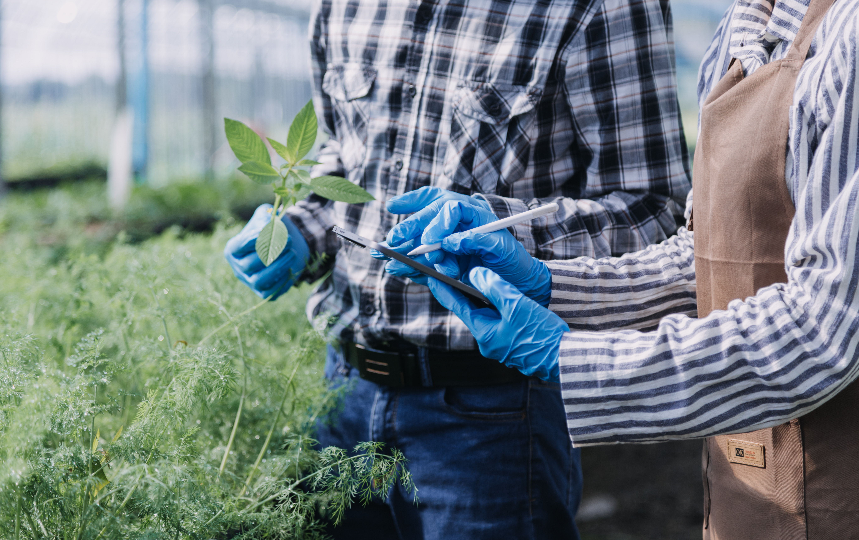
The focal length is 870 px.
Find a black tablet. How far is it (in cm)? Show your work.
Pixel: (417, 266)
Endpoints: (331, 229), (495, 308)
Apparent size = √((495 − 331)² + (308 − 229)²) = 182 px
Physical size ≈ 18.6 cm
Depth = focal length × physical size / apparent size = 870 × 18.6 / 182 = 88.9 cm
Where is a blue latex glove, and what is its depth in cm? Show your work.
Pixel: (472, 248)
Endpoints: (401, 223), (551, 279)
Apparent size = √((551 − 401)² + (279 − 223)²) = 160 px
Physical size ≈ 17.1 cm
Depth = focal length × physical size / apparent size = 870 × 17.1 / 160 = 93.0 cm
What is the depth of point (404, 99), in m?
1.088
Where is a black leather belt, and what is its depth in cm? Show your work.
Pixel: (429, 367)
Endpoints: (346, 360), (527, 377)
Apparent size = √((527 − 346)² + (377 − 360)²) = 182 px
Physical size ≈ 21.6 cm
Depth = focal length × physical size / apparent size = 870 × 21.6 / 182 = 103.3 cm
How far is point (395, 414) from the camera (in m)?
1.051
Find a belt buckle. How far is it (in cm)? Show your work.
Pixel: (380, 366)
Endpoints: (354, 351), (404, 380)
Apparent size = √((404 − 354)² + (380 − 351)²) = 58 px
Physical size ≈ 7.0 cm
Depth = focal length × physical size / apparent size = 870 × 7.0 / 58 = 105.0 cm
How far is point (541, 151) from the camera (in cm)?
106.7
